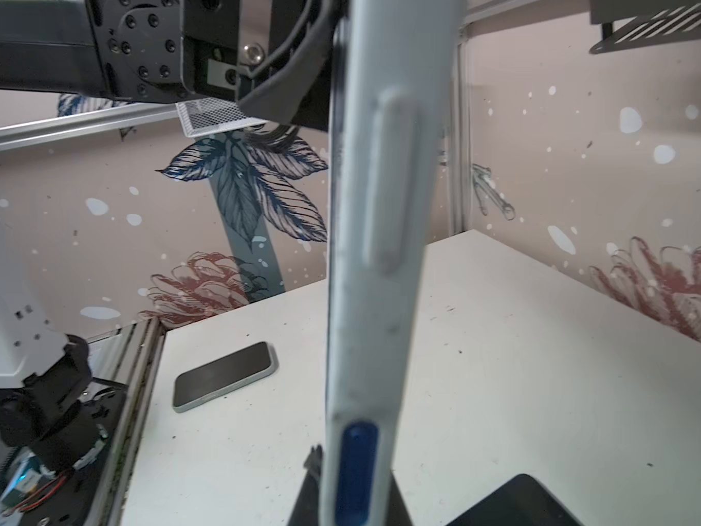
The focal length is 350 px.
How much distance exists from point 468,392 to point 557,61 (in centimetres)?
49.0

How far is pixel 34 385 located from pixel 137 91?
13.03 inches

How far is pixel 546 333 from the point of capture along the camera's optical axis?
491 millimetres

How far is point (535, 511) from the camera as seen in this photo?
300mm

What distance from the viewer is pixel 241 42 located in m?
0.127

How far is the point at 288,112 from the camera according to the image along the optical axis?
13.2cm

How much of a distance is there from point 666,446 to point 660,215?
28.0 centimetres

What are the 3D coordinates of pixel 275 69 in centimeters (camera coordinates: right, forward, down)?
(-2.5, 11.8, -6.1)

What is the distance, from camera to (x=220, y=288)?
0.754m

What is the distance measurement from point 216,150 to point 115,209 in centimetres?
21.0

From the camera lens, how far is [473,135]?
0.766 m

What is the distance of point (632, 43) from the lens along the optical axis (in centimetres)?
31.2

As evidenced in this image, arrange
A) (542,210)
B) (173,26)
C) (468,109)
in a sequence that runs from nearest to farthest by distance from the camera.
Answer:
(173,26) < (542,210) < (468,109)

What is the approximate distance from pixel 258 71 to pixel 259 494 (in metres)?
0.386

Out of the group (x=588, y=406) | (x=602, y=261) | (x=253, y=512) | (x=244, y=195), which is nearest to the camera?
(x=253, y=512)

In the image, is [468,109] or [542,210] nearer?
[542,210]

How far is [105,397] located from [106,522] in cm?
19.5

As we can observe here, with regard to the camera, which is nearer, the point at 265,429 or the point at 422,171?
the point at 422,171

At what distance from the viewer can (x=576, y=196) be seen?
0.571 metres

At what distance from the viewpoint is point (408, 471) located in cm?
35.8

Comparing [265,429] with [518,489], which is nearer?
[518,489]

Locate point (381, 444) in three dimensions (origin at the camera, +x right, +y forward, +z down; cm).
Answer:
(0.5, 5.2, 2.6)

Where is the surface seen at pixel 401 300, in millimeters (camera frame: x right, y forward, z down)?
(7, 45, 5)
